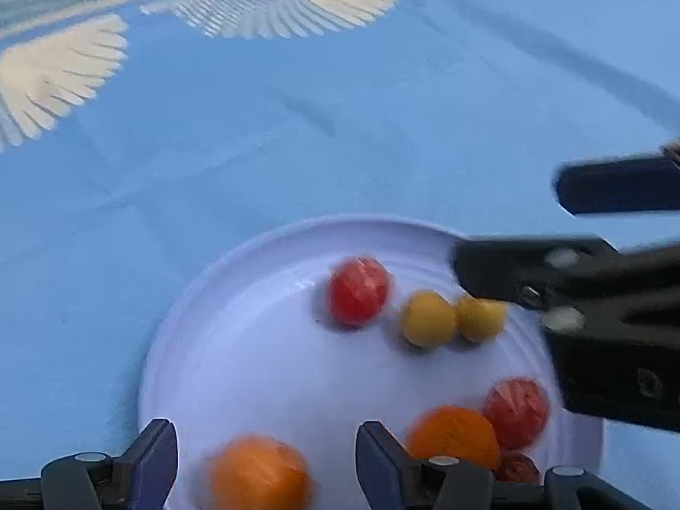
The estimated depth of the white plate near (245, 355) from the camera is 26.9 centimeters.
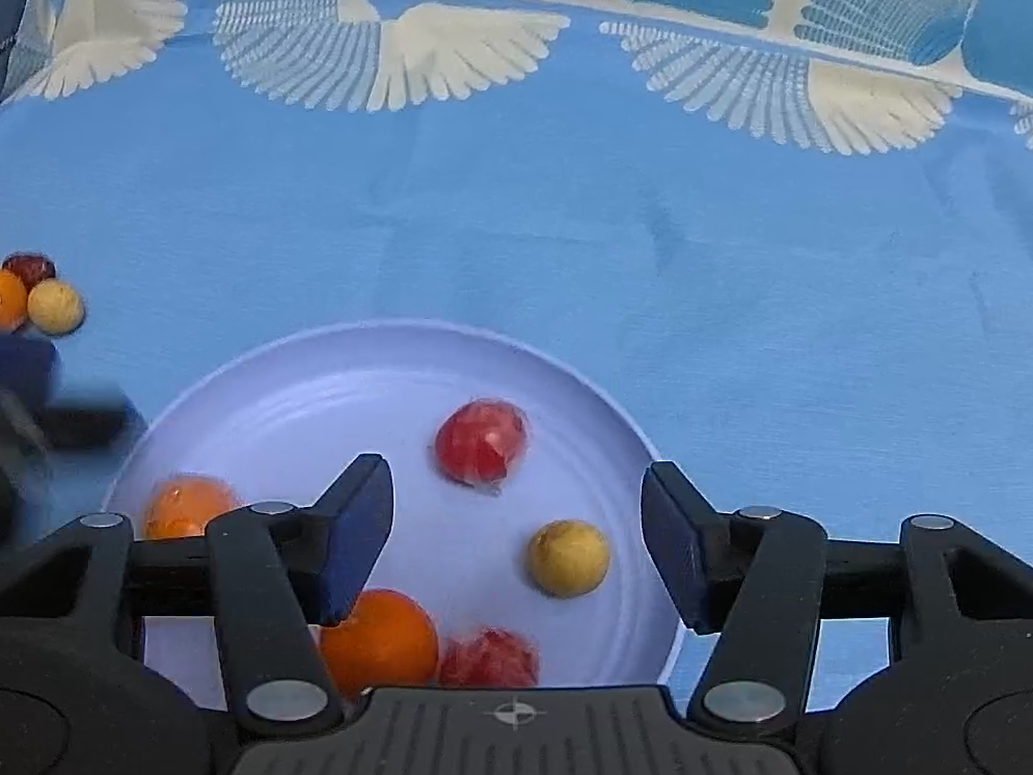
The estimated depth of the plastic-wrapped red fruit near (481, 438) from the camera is 27.0 centimeters.
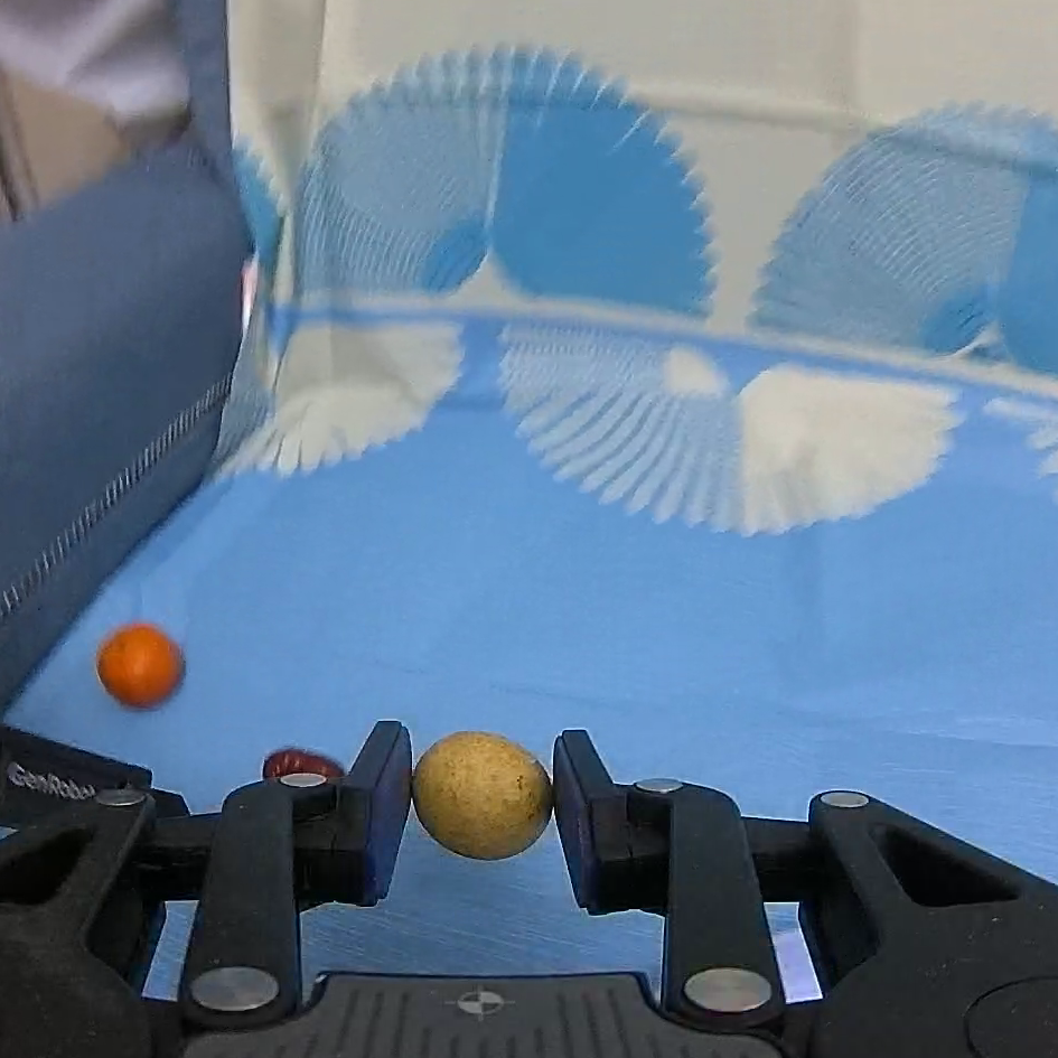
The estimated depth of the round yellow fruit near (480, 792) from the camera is 12.9 centimeters.
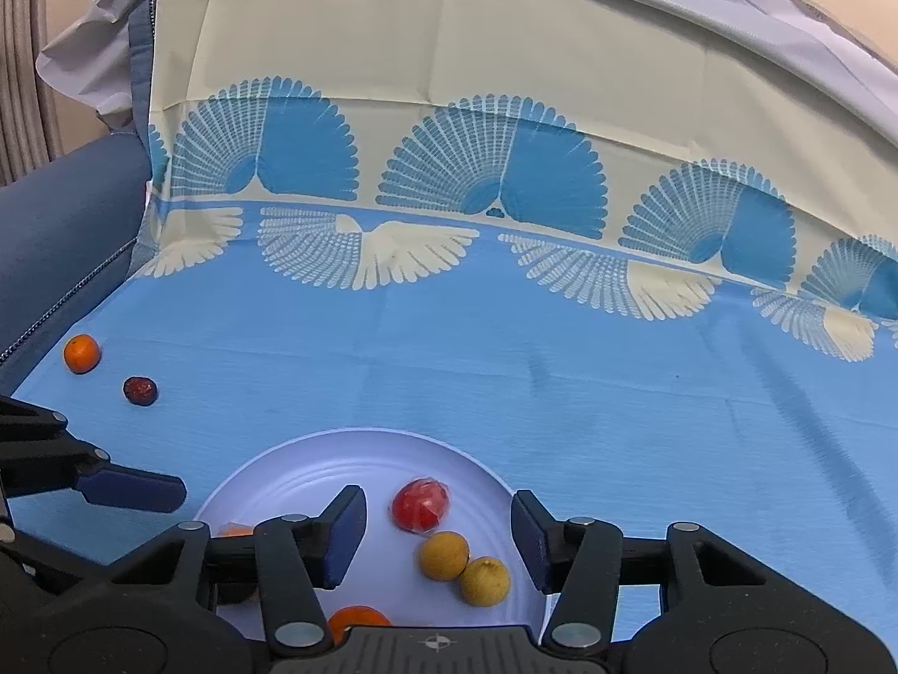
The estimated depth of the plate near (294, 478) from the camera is 28.7 centimeters.
